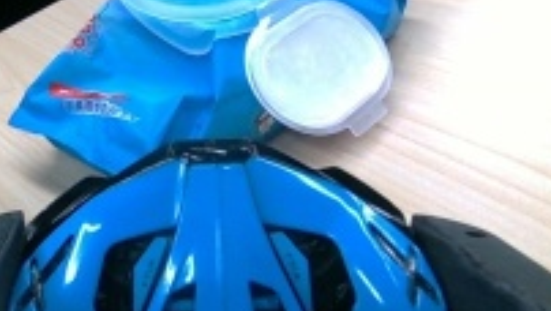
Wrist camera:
3D dist the spot at pixel x=162, y=205 to the spot at pixel x=465, y=58 (centimeters) = 30.3
closer to viewer the spot at pixel x=197, y=265 vs the spot at pixel x=110, y=135 = spot at pixel x=197, y=265
range to the spot at pixel x=162, y=205 (centimeters) = 7.8
depth reading for the spot at pixel x=23, y=241 (centimeters) = 8.0
depth of the spot at pixel x=268, y=274 (centimeters) = 7.5
